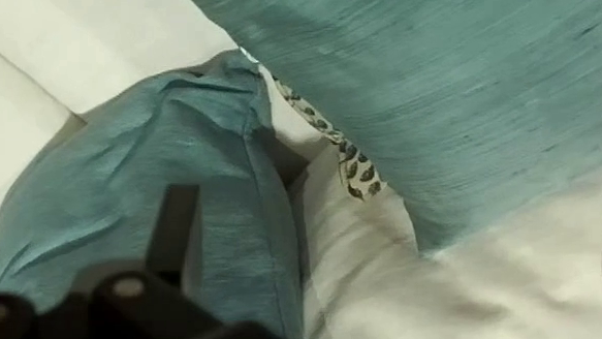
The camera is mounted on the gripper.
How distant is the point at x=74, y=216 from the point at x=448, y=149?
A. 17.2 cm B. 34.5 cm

B

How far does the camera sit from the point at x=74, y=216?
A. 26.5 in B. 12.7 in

A

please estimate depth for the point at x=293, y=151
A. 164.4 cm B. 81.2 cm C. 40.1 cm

B

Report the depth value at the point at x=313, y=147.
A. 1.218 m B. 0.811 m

B

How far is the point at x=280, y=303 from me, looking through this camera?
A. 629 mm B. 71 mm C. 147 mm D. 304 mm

A

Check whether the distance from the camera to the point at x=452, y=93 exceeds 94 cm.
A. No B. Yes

A

